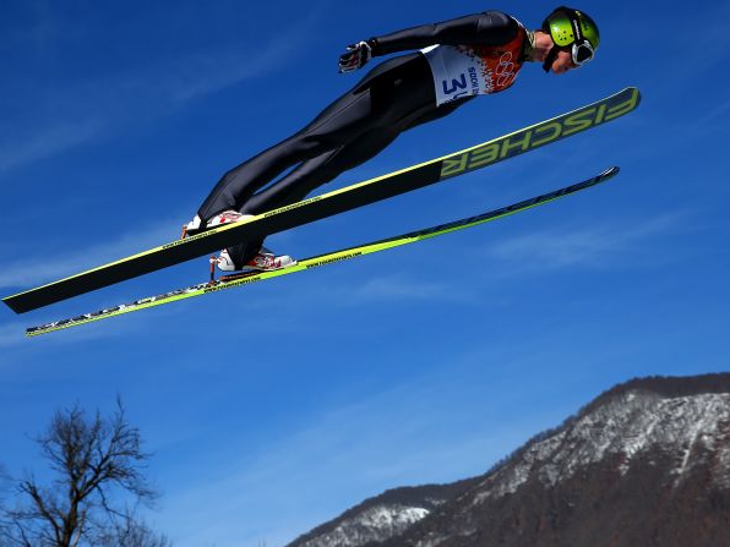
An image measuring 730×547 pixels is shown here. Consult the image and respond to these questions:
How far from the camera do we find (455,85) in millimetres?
7486

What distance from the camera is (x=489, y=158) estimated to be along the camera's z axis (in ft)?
24.7

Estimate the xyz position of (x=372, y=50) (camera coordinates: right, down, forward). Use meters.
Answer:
(0.05, -1.41, 6.46)

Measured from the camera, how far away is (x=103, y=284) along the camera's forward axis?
8089 millimetres

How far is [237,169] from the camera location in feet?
25.5

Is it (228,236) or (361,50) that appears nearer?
(361,50)

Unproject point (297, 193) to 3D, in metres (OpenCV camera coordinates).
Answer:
(-0.54, -0.63, 8.03)

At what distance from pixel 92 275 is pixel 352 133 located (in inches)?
92.2

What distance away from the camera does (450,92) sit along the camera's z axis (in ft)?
24.6

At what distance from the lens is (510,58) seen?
7.48m

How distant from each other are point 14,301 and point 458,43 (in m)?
4.14

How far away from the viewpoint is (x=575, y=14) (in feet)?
24.9

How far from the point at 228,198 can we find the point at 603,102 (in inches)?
114

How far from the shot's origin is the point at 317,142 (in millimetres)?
7546

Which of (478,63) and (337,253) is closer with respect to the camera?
(478,63)

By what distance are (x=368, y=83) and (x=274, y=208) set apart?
125 centimetres

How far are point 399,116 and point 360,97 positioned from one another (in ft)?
1.12

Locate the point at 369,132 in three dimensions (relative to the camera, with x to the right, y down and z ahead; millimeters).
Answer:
(33, -1083, 7829)

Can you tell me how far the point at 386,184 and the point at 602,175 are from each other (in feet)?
8.38

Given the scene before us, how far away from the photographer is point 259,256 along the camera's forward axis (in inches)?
329
